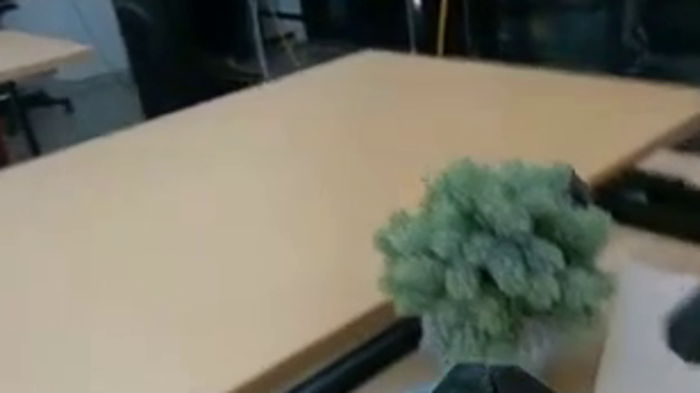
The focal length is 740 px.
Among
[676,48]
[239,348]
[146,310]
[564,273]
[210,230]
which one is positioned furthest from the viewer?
[676,48]

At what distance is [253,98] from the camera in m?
1.258

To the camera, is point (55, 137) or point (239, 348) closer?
point (239, 348)

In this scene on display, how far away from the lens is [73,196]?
94.5 cm

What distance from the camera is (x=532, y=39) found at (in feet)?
8.385

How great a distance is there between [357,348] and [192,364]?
13.4 centimetres

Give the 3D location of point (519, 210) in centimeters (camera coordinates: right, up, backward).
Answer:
(9.7, -0.8, -41.8)

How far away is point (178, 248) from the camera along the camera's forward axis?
75.6 cm

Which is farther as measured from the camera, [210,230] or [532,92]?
[532,92]

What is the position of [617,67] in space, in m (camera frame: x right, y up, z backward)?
(0.934, 0.450, -2.563)

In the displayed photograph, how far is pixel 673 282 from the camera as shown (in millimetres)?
540

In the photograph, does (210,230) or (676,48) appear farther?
(676,48)

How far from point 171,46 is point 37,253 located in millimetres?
1105

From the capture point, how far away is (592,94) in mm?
1034

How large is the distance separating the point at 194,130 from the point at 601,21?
182.7 centimetres

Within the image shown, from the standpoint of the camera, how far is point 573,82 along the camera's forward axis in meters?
1.094

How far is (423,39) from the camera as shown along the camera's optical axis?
2572 millimetres

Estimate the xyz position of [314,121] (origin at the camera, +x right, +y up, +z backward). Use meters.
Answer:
(-0.049, 0.106, -1.088)

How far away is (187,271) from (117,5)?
1.257 m

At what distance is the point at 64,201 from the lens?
933 millimetres

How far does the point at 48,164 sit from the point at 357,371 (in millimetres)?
740

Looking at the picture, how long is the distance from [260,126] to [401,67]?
1.103 feet

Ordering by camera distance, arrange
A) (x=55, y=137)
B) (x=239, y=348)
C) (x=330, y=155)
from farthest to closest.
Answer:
(x=55, y=137) → (x=330, y=155) → (x=239, y=348)
